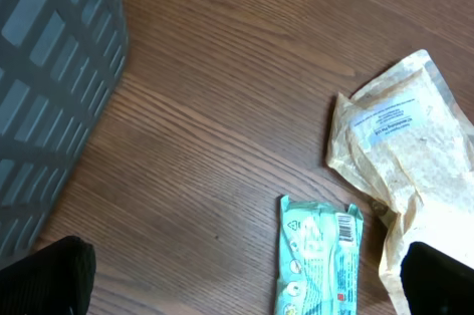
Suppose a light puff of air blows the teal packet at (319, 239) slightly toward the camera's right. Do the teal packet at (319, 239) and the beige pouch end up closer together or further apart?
closer together
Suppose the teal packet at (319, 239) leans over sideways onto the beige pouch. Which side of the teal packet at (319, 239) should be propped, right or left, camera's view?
right
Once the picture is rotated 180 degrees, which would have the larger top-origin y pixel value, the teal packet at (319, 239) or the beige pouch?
the beige pouch
